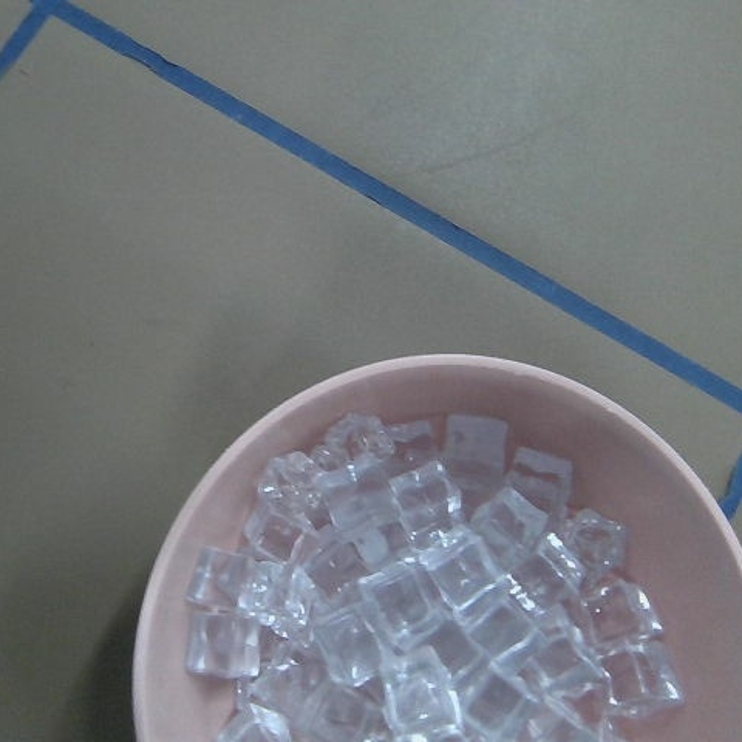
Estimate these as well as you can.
How wide do my fingers need to spread to hold the ice @ (224,650)?
[A] 0.04 m [B] 0.03 m
[B] 0.03 m
The ice @ (224,650) — depth?
[A] 0.18 m [B] 0.27 m [C] 0.40 m
[B] 0.27 m
